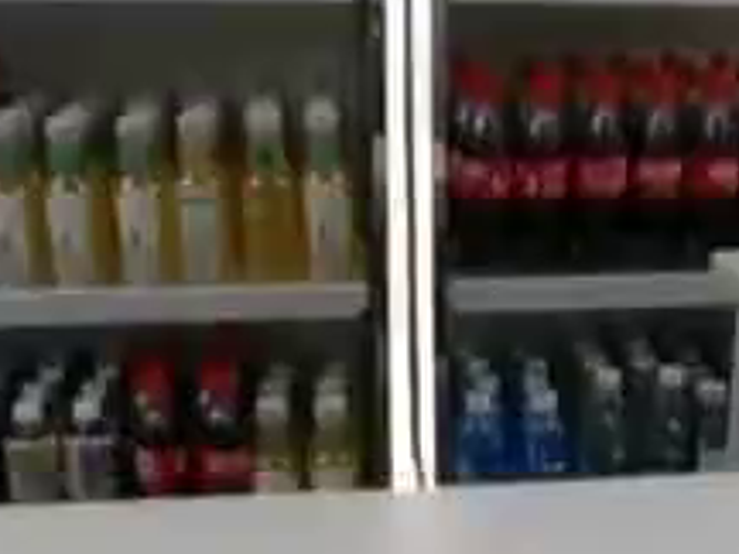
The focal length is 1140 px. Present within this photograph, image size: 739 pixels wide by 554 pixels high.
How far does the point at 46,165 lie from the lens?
1.375 m

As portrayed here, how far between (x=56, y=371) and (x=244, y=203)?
1.227ft

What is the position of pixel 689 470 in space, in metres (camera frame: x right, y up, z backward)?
(0.412, -0.248, -1.407)

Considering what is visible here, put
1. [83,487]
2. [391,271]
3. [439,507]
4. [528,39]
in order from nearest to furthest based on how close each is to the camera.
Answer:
[439,507]
[391,271]
[83,487]
[528,39]

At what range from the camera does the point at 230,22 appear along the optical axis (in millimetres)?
1650

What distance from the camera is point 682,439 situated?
4.591ft

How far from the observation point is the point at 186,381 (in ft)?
4.762

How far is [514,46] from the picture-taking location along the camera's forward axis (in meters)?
1.606

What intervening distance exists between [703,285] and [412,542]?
34.62 inches

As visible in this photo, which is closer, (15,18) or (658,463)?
(658,463)

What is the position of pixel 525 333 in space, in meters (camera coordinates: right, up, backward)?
(0.219, -0.079, -1.558)

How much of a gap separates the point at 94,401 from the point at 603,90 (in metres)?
0.725

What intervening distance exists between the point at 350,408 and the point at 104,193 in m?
0.384

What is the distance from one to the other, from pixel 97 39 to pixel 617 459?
0.914m

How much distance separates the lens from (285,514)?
59.1 centimetres

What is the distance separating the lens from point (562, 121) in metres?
1.353

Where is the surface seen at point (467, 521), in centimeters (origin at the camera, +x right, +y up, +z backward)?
(5.1, -12.6, -57.4)

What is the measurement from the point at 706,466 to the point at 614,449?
0.407 ft

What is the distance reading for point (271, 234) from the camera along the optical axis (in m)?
1.358

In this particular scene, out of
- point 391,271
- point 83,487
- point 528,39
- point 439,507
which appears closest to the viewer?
point 439,507

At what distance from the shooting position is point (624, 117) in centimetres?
135.0

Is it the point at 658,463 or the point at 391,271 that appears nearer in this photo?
the point at 391,271
